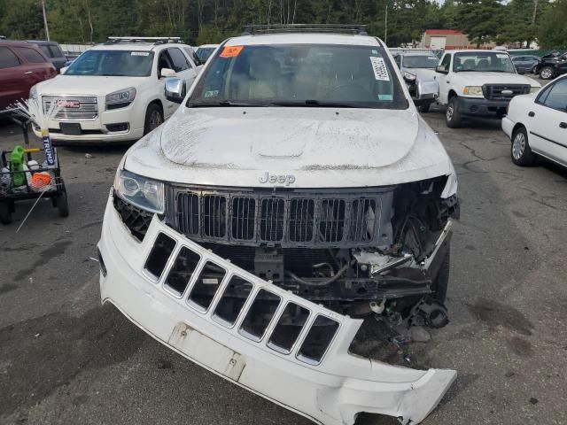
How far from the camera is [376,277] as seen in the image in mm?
2500

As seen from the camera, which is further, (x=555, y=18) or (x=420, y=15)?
(x=420, y=15)

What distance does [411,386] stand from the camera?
2.41m

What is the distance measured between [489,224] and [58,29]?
82518 mm

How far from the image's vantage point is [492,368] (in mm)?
3100

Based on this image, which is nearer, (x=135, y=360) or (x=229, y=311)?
(x=229, y=311)

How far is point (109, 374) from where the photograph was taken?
3023 mm

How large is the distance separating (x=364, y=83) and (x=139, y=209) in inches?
82.9

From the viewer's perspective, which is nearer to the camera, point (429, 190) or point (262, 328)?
point (262, 328)

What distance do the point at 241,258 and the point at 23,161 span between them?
3.93 meters

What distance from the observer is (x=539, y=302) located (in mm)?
3895

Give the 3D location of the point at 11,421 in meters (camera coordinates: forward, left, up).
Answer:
(2.65, 1.43, -1.10)

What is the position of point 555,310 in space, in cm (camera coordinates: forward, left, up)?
(378, -203, -73)

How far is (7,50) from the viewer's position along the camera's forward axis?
37.3ft

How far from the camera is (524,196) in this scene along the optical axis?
6.70 meters

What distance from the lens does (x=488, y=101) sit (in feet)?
36.2

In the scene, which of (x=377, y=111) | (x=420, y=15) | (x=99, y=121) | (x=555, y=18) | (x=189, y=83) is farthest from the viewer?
(x=420, y=15)

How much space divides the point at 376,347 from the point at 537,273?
2038 millimetres

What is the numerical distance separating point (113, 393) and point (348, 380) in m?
1.41

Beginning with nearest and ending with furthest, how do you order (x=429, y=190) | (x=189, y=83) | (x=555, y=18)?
(x=429, y=190), (x=189, y=83), (x=555, y=18)

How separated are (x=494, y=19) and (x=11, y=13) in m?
63.4

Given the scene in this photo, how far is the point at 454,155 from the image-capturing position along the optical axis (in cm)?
915

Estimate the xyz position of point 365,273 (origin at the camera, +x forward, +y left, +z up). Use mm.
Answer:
(2557, -415, -307)
